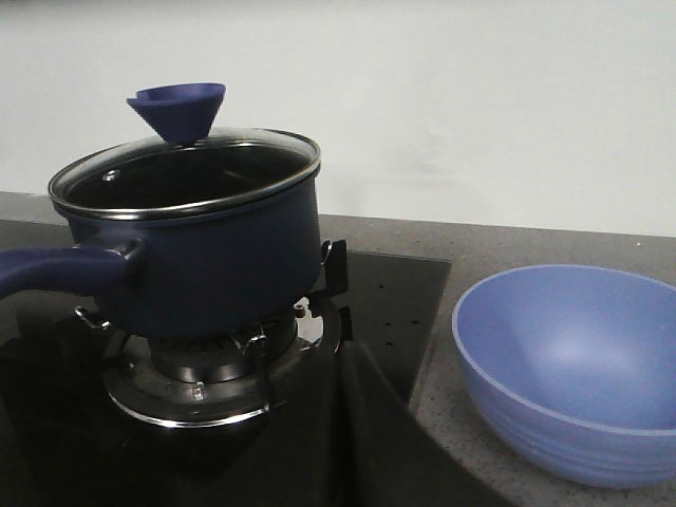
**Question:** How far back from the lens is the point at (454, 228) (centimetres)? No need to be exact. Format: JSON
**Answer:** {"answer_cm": 58}

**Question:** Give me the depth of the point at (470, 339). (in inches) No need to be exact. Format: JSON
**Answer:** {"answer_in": 12}

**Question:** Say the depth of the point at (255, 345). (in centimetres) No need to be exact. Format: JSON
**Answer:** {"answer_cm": 32}

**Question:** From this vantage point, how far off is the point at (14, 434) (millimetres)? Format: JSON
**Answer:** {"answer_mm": 338}

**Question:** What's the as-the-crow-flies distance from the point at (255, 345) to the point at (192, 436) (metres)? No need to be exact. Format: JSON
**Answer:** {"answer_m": 0.07}

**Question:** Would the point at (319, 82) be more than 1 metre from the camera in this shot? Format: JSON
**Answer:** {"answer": false}

